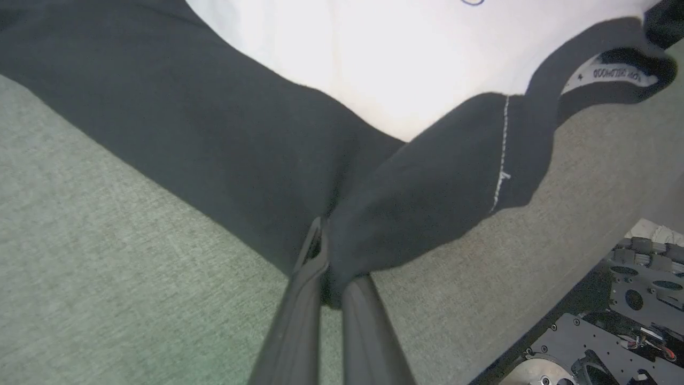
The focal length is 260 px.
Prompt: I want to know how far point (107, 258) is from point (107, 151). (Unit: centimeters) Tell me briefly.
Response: Between point (107, 258) and point (107, 151), the distance is 4.6 centimeters.

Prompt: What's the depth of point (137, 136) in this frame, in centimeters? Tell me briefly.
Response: Measured from the camera, point (137, 136) is 10.6 centimeters away.

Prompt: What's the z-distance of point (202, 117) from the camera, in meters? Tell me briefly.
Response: Point (202, 117) has a depth from the camera of 0.108 meters.

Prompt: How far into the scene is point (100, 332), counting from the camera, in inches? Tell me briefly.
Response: The distance from the camera to point (100, 332) is 3.6 inches.

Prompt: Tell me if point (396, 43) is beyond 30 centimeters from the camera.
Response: no

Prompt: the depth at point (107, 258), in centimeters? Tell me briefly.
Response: Looking through the camera, point (107, 258) is about 10.0 centimeters away.

